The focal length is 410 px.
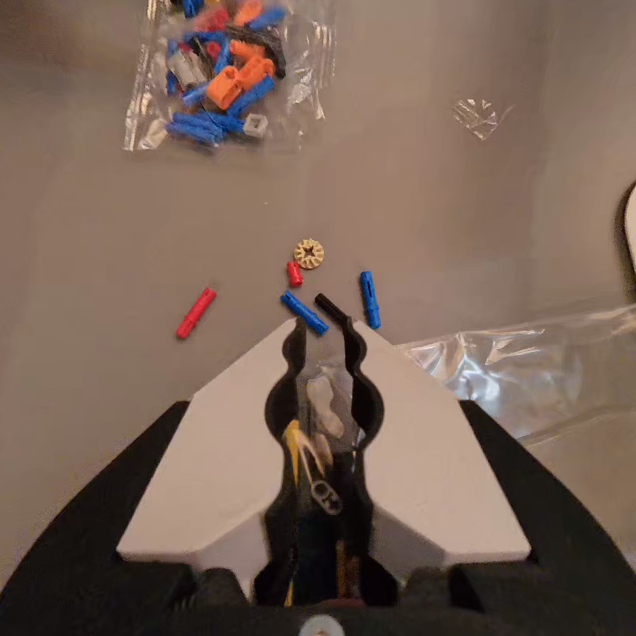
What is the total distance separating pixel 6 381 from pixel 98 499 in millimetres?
139

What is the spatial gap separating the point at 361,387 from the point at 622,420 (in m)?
0.133

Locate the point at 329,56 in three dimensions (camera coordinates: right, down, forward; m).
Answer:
(0.006, -0.117, 0.199)

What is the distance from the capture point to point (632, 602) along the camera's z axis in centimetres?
5.2

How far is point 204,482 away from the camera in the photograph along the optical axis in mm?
72

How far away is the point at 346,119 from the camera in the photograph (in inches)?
7.59

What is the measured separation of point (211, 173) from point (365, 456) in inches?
6.05

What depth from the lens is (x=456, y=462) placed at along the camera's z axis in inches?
2.97

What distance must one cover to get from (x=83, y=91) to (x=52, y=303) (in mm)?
97

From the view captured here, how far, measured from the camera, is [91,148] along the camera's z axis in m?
0.192

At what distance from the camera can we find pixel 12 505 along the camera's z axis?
0.532 ft

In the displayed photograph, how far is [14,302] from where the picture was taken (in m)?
0.179

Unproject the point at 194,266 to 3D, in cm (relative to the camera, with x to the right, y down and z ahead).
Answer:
(-5.3, -2.1, 18.1)

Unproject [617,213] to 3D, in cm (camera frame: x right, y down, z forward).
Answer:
(13.2, -4.4, 18.1)

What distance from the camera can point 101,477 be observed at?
0.073 m

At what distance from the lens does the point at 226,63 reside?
19.0cm

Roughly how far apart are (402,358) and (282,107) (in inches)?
5.51
